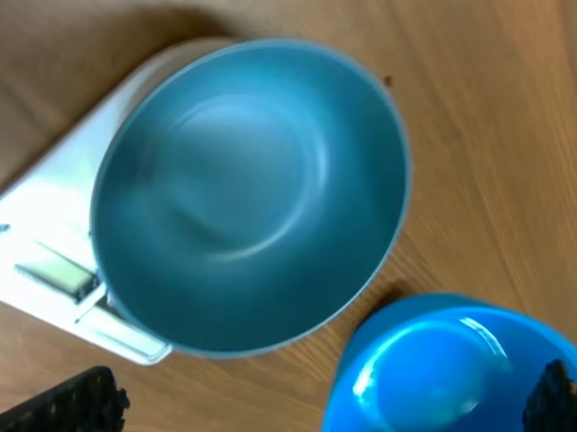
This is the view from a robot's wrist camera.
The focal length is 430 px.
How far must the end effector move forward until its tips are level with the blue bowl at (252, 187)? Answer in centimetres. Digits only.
18.8
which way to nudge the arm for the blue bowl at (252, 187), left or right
left
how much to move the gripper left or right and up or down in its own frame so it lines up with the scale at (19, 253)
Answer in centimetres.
17.3 to the left / 3.9 down
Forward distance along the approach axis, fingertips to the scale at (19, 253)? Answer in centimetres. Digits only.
13.8
